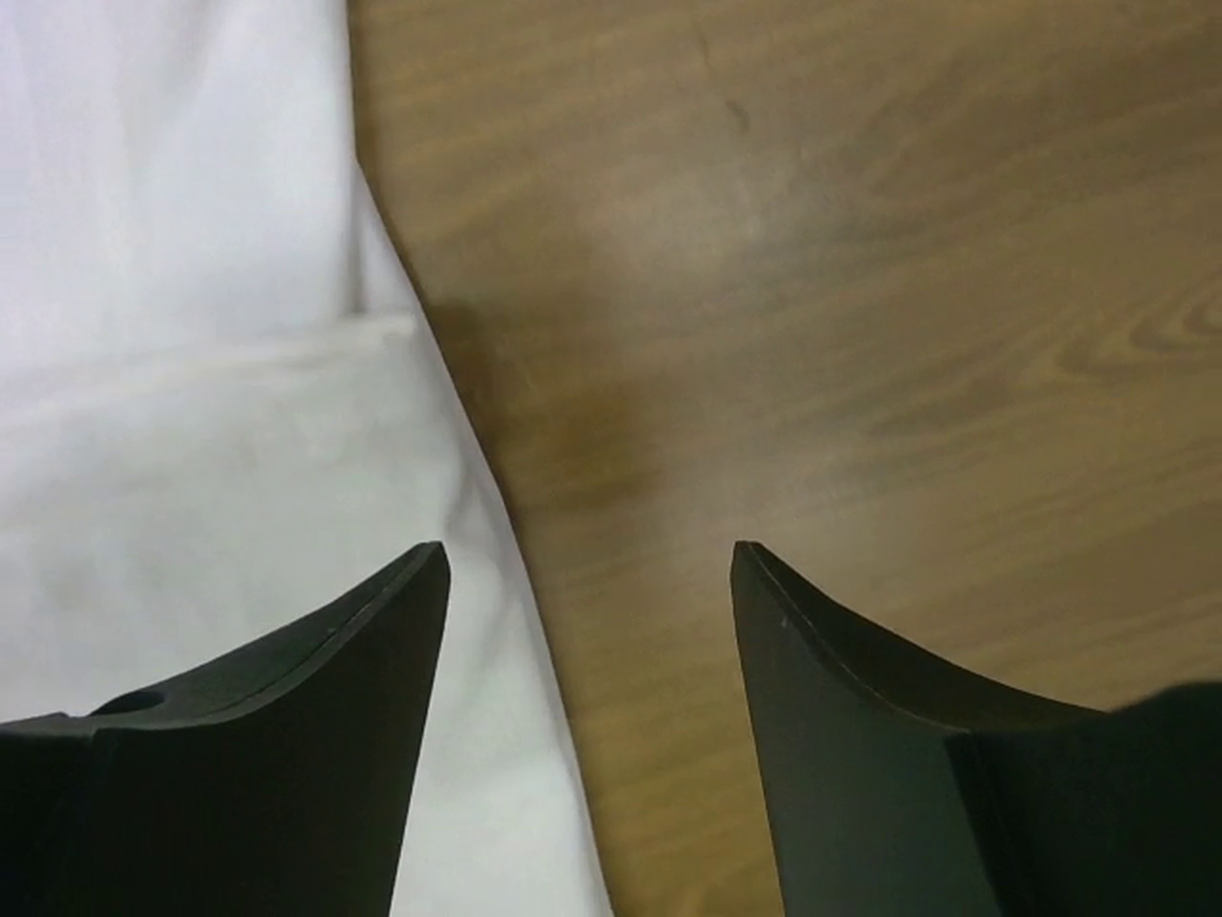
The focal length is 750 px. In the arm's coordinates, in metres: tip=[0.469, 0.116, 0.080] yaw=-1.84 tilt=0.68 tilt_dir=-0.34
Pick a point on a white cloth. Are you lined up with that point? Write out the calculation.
White cloth: at (235, 430)
Spot straight below the gripper: (580, 491)
Offset right in the picture ≈ -0.091 m
Offset up in the picture ≈ 0.018 m
Picture right, in the arm's axes = (cos(yaw), sin(yaw)) = (cos(-1.84), sin(-1.84)) = (-0.266, -0.964)
Picture up, in the arm's axes = (-sin(yaw), cos(yaw)) = (0.964, -0.266)
Move = offset right · picture right + offset up · picture up = -0.091 · (-0.266, -0.964) + 0.018 · (0.964, -0.266) = (0.042, 0.083) m
Target = tip + move = (0.469, 0.116) + (0.042, 0.083) = (0.511, 0.199) m
Length of the move = √(0.042² + 0.083²) = 0.093 m
Lined up (within 0.02 m)? 0.093 ≥ 0.02, so no
